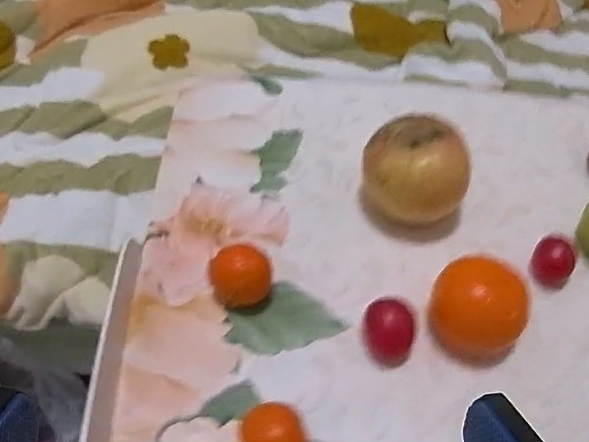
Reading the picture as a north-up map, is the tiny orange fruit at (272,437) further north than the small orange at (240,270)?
No.

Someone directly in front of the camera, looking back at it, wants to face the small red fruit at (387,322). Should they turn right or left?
Left.

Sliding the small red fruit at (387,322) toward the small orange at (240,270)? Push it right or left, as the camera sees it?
Left.

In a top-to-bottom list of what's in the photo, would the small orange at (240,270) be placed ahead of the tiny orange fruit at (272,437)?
Yes.

